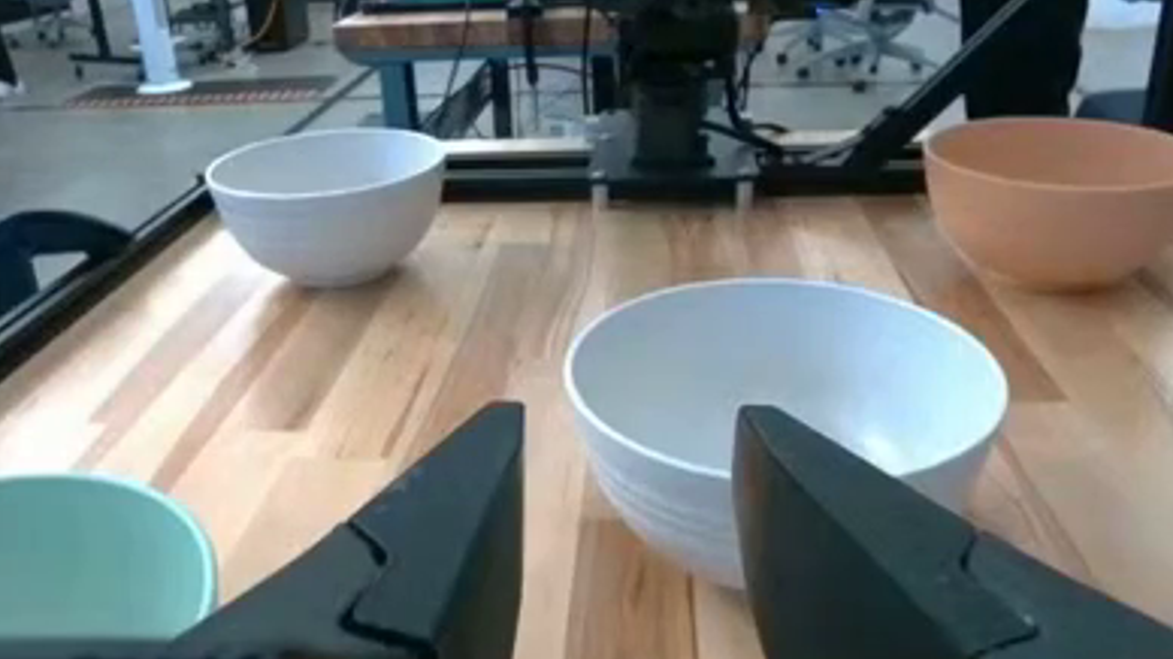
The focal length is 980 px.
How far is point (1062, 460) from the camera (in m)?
0.409
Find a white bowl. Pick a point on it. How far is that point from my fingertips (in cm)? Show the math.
Where the fingertips would meet: at (648, 455), depth ~ 11.0 cm
White bowl: at (814, 349), depth ~ 42.2 cm
Ahead = object depth - fingertip depth = 42.2 - 11.0 = 31.2 cm
Right of the fingertips ~ 10.1 cm
Down from the fingertips ~ 0.9 cm
Distance = sqrt(ahead**2 + right**2 + down**2) = sqrt(31.2**2 + 10.1**2 + 0.9**2) = 32.8 cm
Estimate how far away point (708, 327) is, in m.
0.426
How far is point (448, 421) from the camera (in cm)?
46.4
